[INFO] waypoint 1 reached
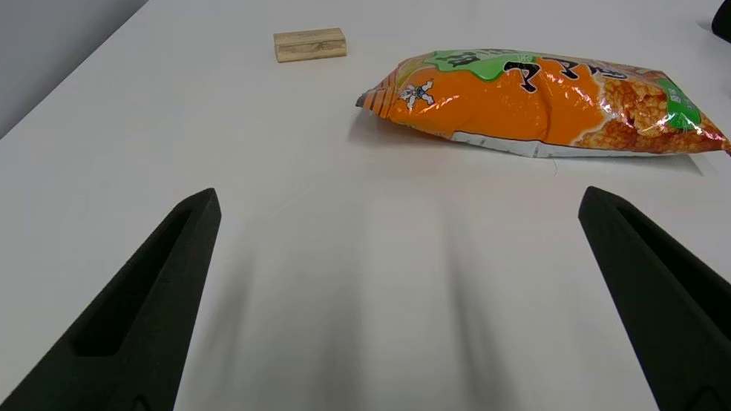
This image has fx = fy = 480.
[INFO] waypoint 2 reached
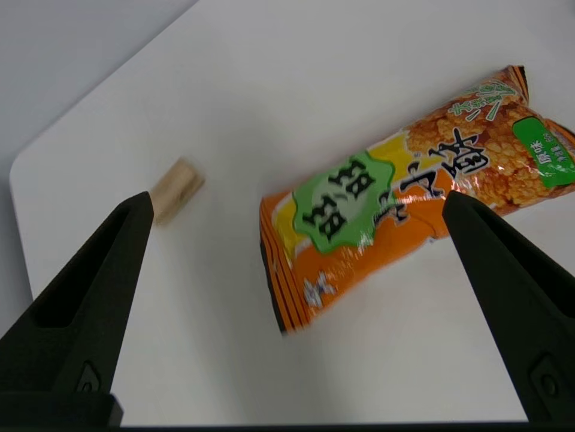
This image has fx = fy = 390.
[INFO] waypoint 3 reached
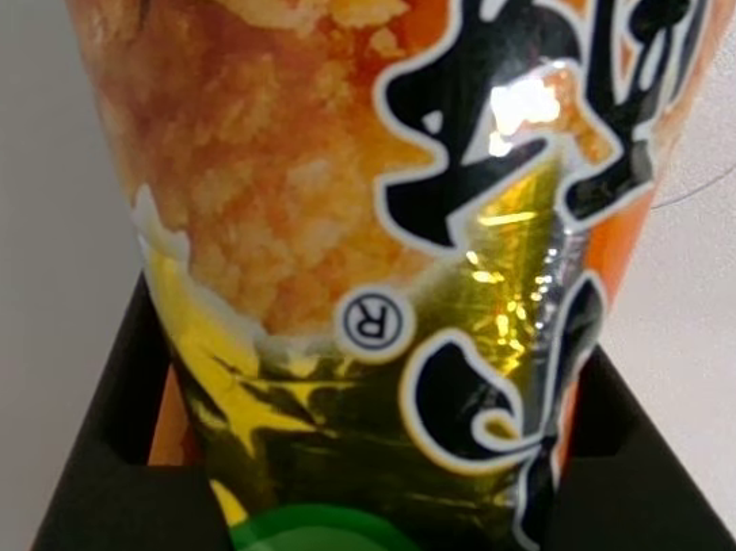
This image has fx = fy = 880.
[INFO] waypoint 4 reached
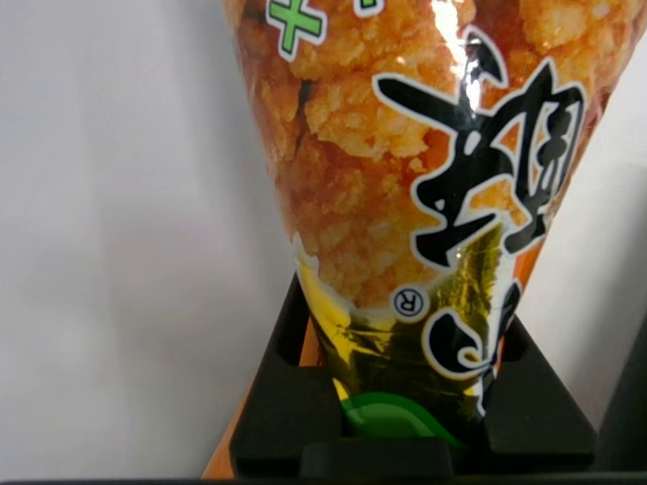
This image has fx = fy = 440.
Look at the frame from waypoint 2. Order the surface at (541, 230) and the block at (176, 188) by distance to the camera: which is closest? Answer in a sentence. The surface at (541, 230) is in front.
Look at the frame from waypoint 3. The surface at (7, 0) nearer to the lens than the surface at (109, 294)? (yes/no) yes
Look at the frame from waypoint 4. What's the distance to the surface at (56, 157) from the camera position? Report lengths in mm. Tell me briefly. Depth: 270mm.
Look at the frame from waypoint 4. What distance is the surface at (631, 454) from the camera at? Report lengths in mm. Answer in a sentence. I'd estimate 129mm.
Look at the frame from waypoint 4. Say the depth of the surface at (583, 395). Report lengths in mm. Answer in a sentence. It's about 173mm away.
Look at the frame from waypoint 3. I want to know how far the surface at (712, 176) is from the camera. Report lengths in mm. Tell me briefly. Roughly 144mm.
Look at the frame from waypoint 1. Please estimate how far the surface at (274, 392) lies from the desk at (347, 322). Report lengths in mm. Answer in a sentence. It comes to 44mm.
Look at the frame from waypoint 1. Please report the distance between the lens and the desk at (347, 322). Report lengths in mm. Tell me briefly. Estimated at 211mm.
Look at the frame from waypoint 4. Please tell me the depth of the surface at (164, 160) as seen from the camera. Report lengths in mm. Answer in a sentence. I'd say 248mm.
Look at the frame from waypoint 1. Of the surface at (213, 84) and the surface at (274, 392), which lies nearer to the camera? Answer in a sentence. It's the surface at (274, 392).
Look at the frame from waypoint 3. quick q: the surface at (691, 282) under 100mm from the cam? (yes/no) no
